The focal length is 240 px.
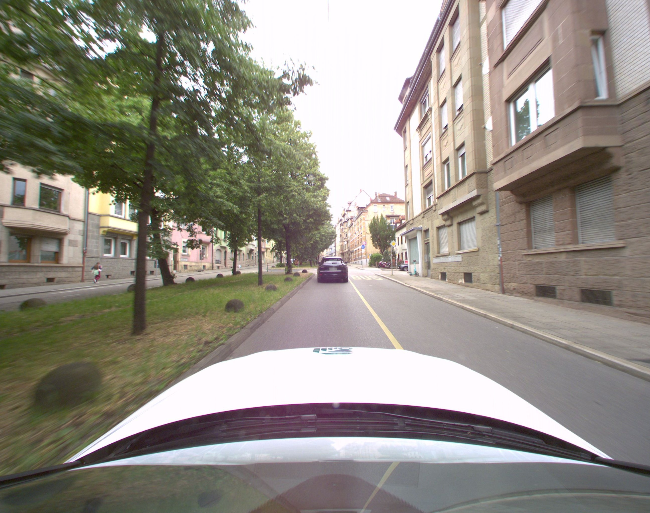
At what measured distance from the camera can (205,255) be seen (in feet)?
115

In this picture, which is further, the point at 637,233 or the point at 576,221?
the point at 576,221

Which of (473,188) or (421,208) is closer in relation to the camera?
(473,188)

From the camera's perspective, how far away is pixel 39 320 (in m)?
5.26

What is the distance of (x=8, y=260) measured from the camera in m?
13.8

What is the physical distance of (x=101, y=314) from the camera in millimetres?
5584

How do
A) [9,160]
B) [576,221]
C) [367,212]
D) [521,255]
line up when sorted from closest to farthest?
[9,160] → [576,221] → [521,255] → [367,212]

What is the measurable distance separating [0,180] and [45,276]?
584 cm

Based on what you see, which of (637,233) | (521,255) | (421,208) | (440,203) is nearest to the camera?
(637,233)

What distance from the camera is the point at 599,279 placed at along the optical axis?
601cm

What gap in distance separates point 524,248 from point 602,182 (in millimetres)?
2763

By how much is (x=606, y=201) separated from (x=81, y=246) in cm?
2752

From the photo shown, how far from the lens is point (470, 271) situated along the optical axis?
38.9 feet

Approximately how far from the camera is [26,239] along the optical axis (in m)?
14.8

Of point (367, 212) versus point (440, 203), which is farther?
point (367, 212)

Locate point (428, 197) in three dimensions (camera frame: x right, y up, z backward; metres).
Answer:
(7.19, 4.09, -17.57)

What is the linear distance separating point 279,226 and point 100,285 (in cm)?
1336

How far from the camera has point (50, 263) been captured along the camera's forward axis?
631 inches

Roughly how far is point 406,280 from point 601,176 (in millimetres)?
10263

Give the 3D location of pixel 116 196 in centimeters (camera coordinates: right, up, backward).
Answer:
(-994, 272, -1134)

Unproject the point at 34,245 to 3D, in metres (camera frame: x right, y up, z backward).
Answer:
(-18.26, 0.57, -15.05)

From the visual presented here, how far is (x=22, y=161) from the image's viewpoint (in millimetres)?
3468

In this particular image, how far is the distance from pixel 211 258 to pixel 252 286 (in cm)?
2833
